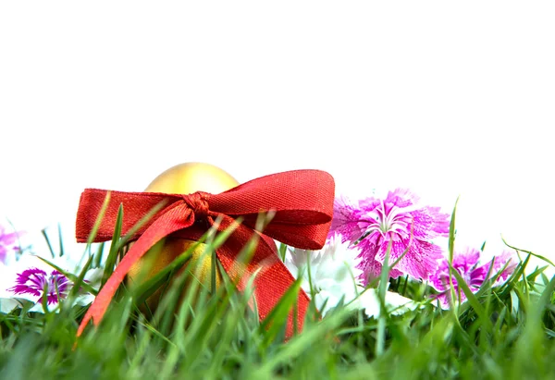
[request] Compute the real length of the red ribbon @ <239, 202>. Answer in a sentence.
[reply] The physical length of the red ribbon @ <239, 202> comes to roughly 8.6 cm.
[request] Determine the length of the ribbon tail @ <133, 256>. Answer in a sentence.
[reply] In the real world, the longest dimension of the ribbon tail @ <133, 256> is about 5.5 cm.
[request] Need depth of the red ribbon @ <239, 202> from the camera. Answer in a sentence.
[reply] The camera is separated from the red ribbon @ <239, 202> by 37.0 cm.
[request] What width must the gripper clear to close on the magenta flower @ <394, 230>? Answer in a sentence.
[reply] The magenta flower @ <394, 230> is approximately 4.2 cm in width.
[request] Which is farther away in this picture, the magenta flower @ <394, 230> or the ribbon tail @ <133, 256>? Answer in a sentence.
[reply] Of the magenta flower @ <394, 230> and the ribbon tail @ <133, 256>, the one farther from the camera is the magenta flower.
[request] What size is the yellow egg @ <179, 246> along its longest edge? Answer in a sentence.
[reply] Tip to tip, the yellow egg @ <179, 246> measures about 5.5 cm.
